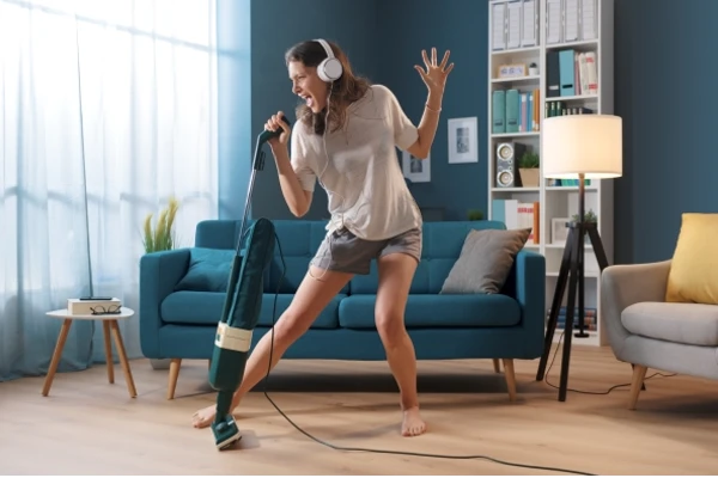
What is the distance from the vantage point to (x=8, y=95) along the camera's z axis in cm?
436

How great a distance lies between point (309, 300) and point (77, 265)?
2127mm

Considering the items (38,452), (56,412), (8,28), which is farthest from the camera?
(8,28)

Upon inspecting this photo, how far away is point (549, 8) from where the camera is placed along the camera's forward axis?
5.67m

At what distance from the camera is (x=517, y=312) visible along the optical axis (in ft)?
12.1

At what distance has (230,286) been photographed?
9.12 ft

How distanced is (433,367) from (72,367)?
72.9 inches

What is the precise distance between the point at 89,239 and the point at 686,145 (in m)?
3.55

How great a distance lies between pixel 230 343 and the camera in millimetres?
2705

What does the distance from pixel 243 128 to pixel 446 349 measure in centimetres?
254

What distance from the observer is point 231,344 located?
8.87ft

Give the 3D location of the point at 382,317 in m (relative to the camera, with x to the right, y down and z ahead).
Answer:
(0.08, 0.26, 2.97)

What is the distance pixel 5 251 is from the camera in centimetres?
436

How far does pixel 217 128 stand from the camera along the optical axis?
223 inches

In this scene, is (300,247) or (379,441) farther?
(300,247)

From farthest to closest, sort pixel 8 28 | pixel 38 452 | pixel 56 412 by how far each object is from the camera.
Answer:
pixel 8 28
pixel 56 412
pixel 38 452

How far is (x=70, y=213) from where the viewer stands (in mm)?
4652

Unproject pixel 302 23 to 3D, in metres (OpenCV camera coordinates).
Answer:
(-0.39, -1.48, 6.16)

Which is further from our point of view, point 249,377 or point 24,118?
point 24,118

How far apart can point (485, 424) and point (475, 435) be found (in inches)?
7.2

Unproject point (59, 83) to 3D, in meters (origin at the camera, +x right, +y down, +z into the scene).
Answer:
(-1.54, -0.80, 4.60)

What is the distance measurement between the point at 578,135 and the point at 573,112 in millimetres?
1807

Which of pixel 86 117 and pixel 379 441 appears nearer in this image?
pixel 379 441
